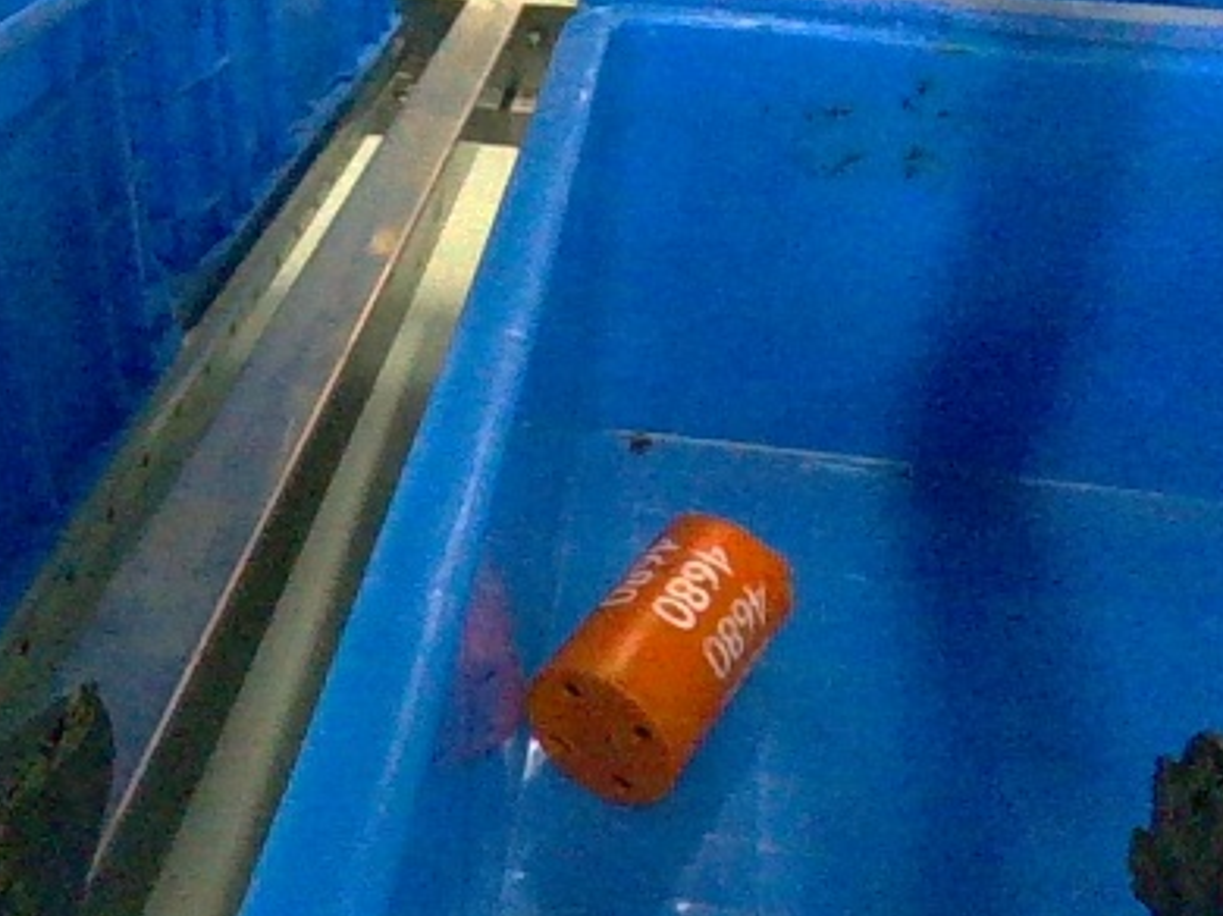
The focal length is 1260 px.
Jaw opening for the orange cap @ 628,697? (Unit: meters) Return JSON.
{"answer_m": 0.040}
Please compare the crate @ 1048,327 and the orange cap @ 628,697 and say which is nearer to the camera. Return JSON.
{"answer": "orange cap"}
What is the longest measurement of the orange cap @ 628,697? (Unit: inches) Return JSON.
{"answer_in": 3.3}
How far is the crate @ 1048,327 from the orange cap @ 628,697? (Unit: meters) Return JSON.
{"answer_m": 0.216}
